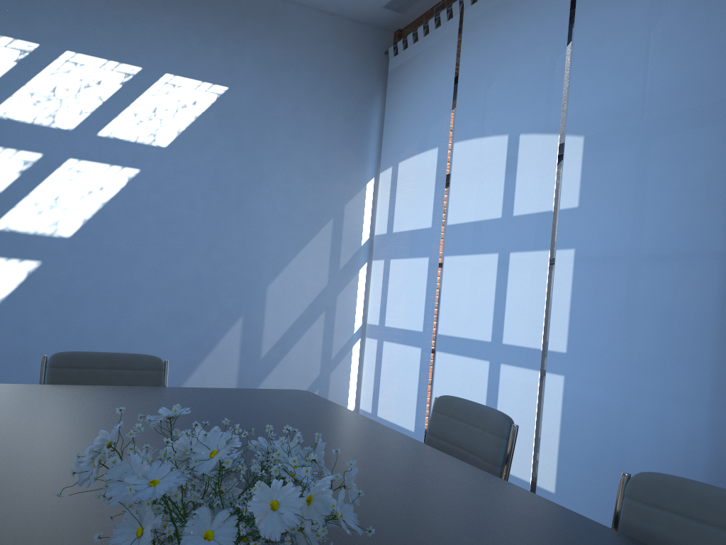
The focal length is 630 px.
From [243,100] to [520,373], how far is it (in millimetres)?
3480

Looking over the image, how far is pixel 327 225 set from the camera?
6.06 metres

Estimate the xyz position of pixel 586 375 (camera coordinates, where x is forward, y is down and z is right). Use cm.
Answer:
(357, 44, 127)

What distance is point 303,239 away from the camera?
234 inches

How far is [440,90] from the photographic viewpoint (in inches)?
207

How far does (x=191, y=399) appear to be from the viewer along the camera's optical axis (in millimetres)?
2528

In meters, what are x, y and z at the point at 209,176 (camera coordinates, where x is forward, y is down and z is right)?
(5.56, -1.07, -1.36)

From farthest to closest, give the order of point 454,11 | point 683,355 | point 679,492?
point 454,11 → point 683,355 → point 679,492

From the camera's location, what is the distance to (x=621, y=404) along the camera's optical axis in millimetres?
3334

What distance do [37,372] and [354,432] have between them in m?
3.84

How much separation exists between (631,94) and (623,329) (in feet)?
4.24

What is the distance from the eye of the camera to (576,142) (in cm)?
379

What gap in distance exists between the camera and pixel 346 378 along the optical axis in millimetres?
6189

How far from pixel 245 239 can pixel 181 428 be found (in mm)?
3868

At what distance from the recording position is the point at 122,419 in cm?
206

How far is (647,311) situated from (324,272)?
3384 mm

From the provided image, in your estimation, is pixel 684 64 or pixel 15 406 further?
pixel 684 64

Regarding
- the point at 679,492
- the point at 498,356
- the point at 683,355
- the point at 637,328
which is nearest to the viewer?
the point at 679,492

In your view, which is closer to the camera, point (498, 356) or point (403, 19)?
point (498, 356)

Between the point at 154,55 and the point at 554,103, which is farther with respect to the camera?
the point at 154,55

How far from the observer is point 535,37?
166 inches

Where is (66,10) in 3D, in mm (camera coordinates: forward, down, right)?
(5035, -2295, -2378)

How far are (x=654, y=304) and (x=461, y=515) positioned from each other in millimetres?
2267
